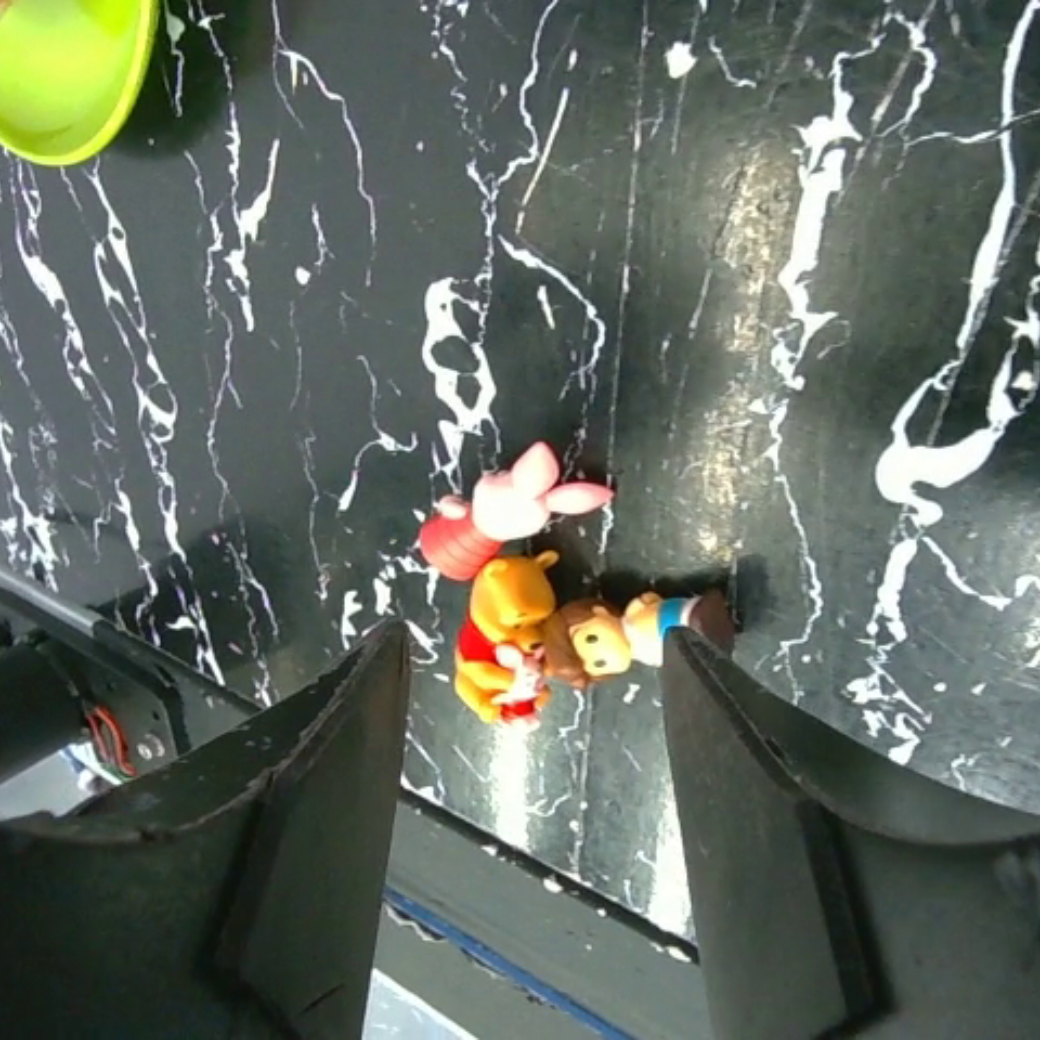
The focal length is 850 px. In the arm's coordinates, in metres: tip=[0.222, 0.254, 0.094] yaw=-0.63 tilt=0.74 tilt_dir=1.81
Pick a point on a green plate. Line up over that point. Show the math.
Green plate: at (50, 76)
Where the gripper would land: (727, 496)
Offset right in the image ≈ -0.246 m
Offset up in the image ≈ 0.105 m
Image right, in the arm's axes = (cos(yaw), sin(yaw)) = (cos(-0.63), sin(-0.63)) = (0.808, -0.589)
Image up, in the arm's axes = (-sin(yaw), cos(yaw)) = (0.589, 0.808)
Move = offset right · image right + offset up · image up = -0.246 · (0.808, -0.589) + 0.105 · (0.589, 0.808) = (-0.137, 0.230) m
Target = tip + move = (0.222, 0.254) + (-0.137, 0.230) = (0.085, 0.484) m
Length of the move = √((-0.137)² + 0.230²) = 0.268 m
Lined up already (within 0.02 m)? 0.268 ≥ 0.02, so no
